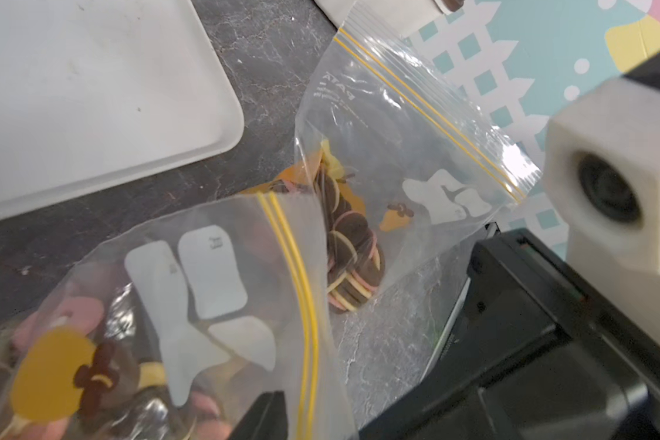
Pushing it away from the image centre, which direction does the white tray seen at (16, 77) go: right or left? left
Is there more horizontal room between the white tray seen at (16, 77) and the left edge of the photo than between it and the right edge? no
